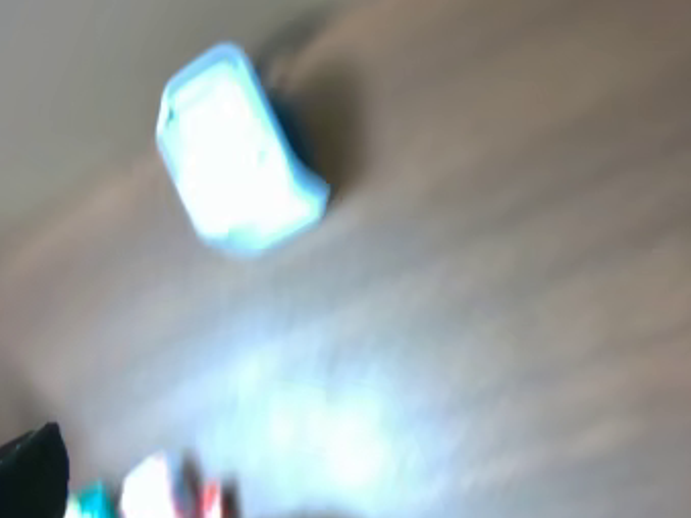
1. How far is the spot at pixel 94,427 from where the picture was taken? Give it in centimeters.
Approximately 62.8 cm
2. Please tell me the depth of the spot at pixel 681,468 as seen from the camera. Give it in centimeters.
Approximately 36.1 cm
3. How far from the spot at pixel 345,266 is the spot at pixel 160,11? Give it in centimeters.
Approximately 24.1 cm
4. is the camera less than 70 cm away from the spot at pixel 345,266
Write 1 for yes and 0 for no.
1
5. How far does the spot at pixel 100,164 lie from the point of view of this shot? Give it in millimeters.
Approximately 660 mm
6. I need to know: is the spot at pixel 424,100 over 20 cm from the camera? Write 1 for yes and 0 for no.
1
